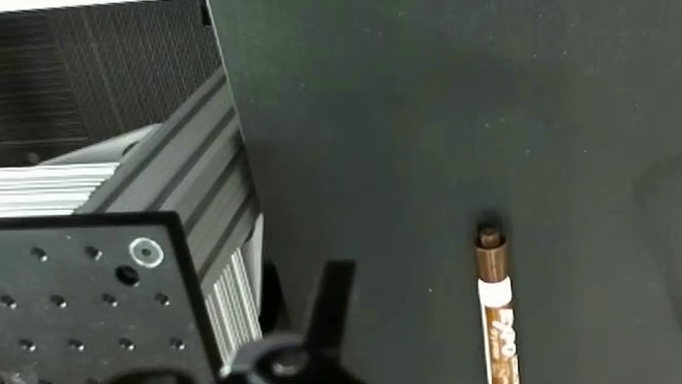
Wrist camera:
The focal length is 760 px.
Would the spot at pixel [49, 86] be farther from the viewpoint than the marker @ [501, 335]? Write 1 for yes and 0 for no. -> 1
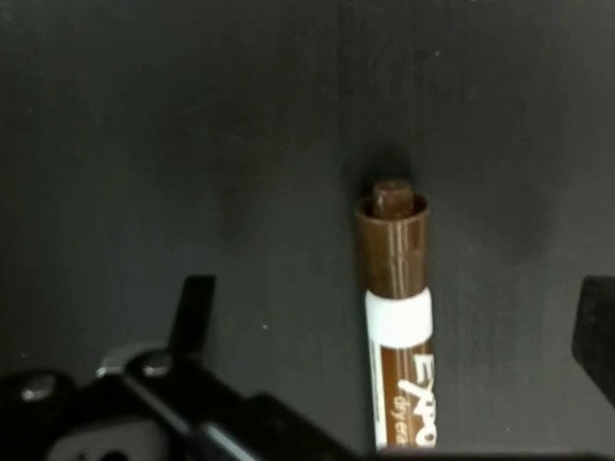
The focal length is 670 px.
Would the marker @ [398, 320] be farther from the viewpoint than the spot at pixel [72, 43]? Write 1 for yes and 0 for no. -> 1
